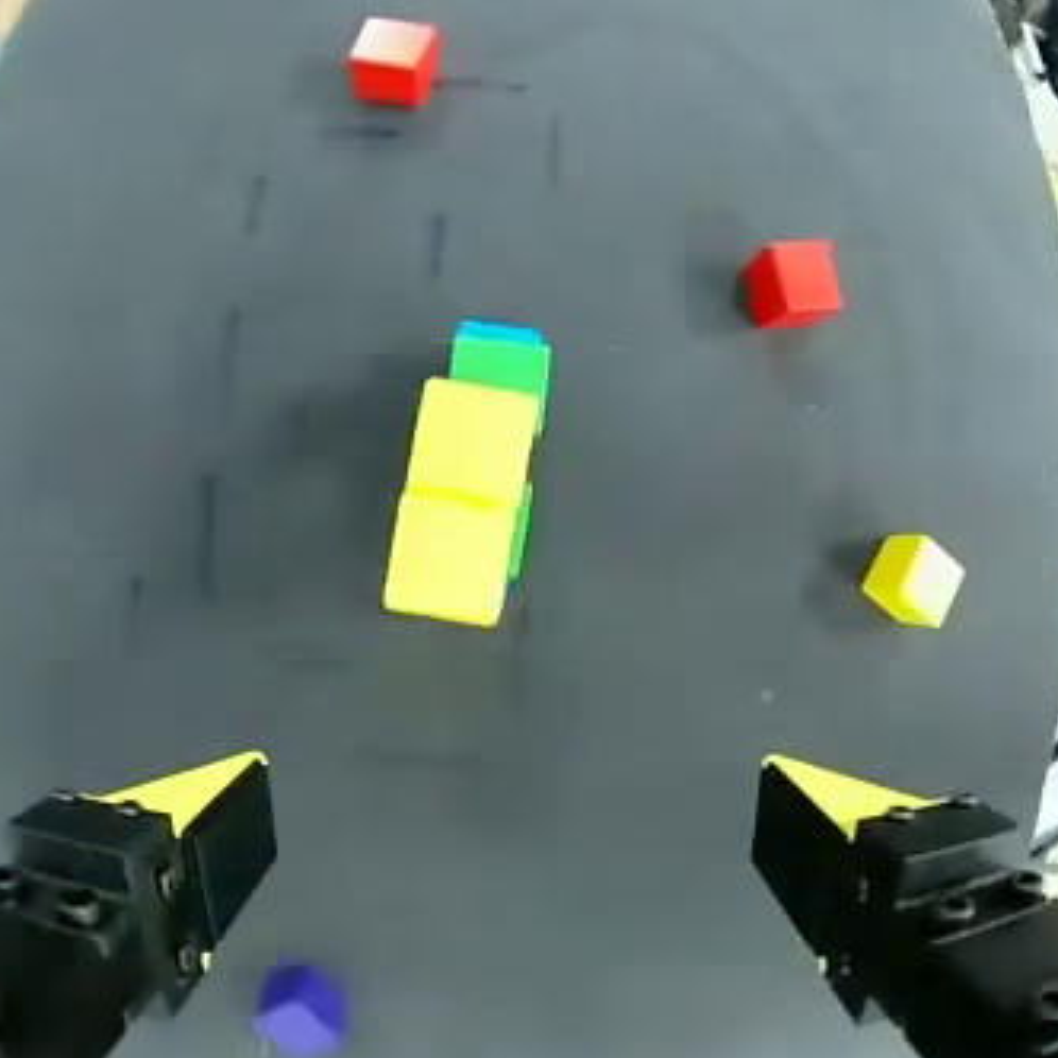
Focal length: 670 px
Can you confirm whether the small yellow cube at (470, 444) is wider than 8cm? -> nope
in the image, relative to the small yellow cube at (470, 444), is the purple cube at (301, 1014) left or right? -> left
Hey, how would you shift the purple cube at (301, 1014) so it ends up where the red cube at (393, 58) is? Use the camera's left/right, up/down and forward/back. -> right 3.9cm, then up 41.0cm, then forward 1.6cm
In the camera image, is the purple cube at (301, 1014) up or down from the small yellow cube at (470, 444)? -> down
